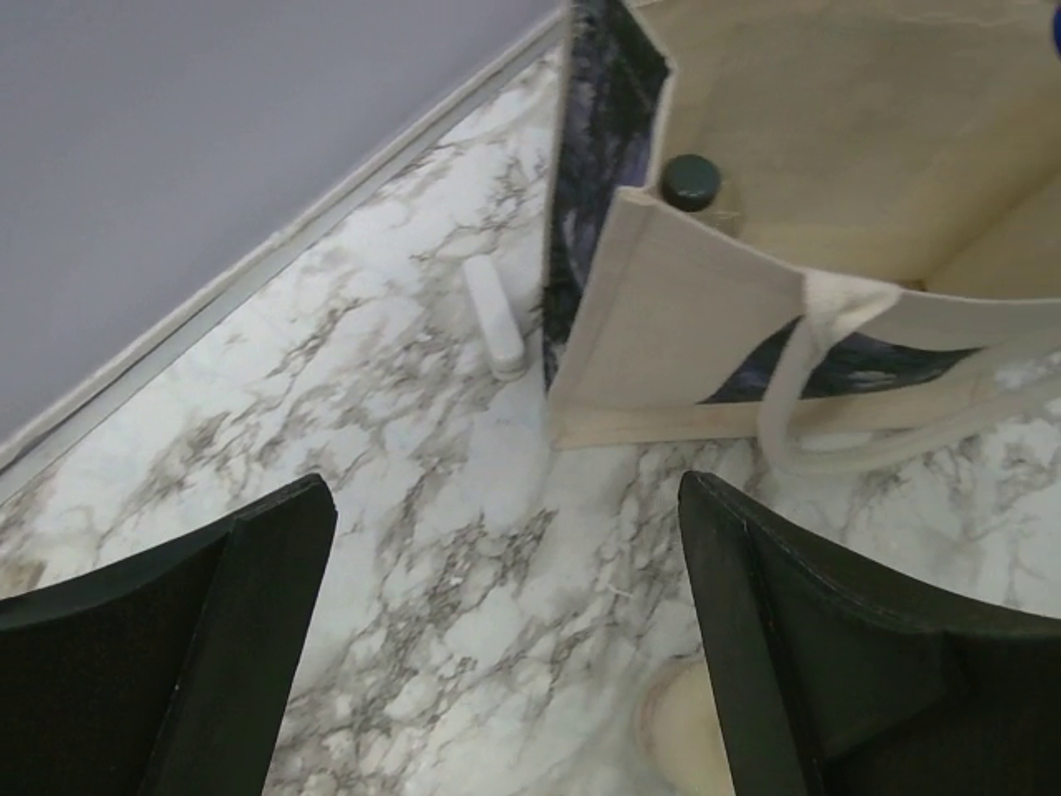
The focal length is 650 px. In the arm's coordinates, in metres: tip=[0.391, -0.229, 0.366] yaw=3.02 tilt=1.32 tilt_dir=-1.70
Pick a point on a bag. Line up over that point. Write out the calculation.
Bag: at (882, 133)
Going straight down, the gripper lands at: (521, 641)
Offset right in the image ≈ 0.241 m
Offset up in the image ≈ 0.295 m
Image right, in the arm's axes = (cos(yaw), sin(yaw)) = (cos(3.02), sin(3.02)) = (-0.993, 0.121)
Image up, in the arm's axes = (-sin(yaw), cos(yaw)) = (-0.121, -0.993)
Move = offset right * image right + offset up * image up = 0.241 * (-0.993, 0.121) + 0.295 * (-0.121, -0.993) = (-0.275, -0.264) m
Target = tip + move = (0.391, -0.229) + (-0.275, -0.264) = (0.116, -0.493) m
Distance to move = sqrt((-0.275)^2 + (-0.264)^2) = 0.381 m
Lined up before the move (within 0.02 m)? 0.381 >= 0.02, so no
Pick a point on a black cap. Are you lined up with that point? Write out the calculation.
Black cap: at (690, 183)
Going straight down, the gripper lands at: (521, 641)
Offset right in the image ≈ 0.106 m
Offset up in the image ≈ 0.245 m
Image right, in the arm's axes = (cos(yaw), sin(yaw)) = (cos(3.02), sin(3.02)) = (-0.993, 0.121)
Image up, in the arm's axes = (-sin(yaw), cos(yaw)) = (-0.121, -0.993)
Move = offset right * image right + offset up * image up = 0.106 * (-0.993, 0.121) + 0.245 * (-0.121, -0.993) = (-0.135, -0.230) m
Target = tip + move = (0.391, -0.229) + (-0.135, -0.230) = (0.256, -0.459) m
Distance to move = sqrt((-0.135)^2 + (-0.230)^2) = 0.267 m
Lined up (within 0.02 m)? 0.267 >= 0.02, so no
